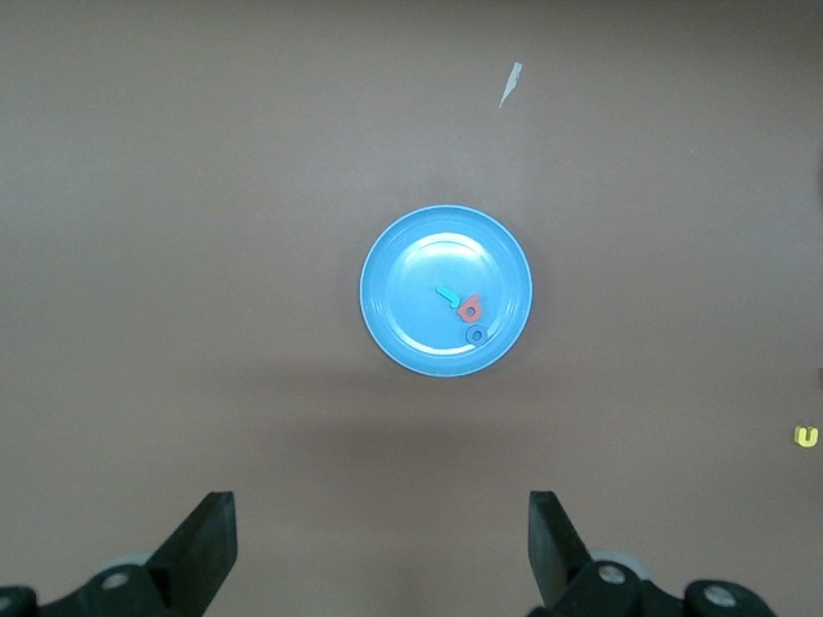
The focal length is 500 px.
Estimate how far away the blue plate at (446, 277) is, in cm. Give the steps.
Physical size ≈ 19.7 cm
Opposite edges: (385, 351), (506, 230)
Size in the image = √((506 − 385)² + (351 − 230)²) = 171 px
Distance from the camera = focal length × physical size / size in the image = 500 × 19.7 / 171 = 57.6 cm
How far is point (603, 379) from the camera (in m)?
0.605
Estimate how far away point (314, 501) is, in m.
0.614
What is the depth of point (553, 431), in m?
0.609
